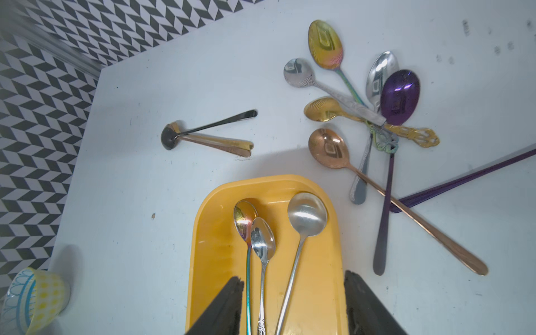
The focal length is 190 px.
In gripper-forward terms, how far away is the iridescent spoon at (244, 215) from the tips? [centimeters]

12.4

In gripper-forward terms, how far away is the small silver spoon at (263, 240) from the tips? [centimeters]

10.7

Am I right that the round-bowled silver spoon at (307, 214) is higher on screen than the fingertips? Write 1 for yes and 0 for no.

1

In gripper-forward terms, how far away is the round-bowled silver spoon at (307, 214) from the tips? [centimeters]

9.9

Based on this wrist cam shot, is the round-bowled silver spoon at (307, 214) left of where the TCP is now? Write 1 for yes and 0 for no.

0

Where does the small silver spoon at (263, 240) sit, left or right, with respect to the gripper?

left

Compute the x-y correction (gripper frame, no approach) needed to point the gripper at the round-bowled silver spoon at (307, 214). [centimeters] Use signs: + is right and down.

2.6, 3.7

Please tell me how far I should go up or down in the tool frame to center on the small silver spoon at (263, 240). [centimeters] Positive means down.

8.1

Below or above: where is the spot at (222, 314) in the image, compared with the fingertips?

below

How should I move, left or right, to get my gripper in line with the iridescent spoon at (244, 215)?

left

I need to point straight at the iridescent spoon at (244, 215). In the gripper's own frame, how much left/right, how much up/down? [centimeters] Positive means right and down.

-4.7, 5.9

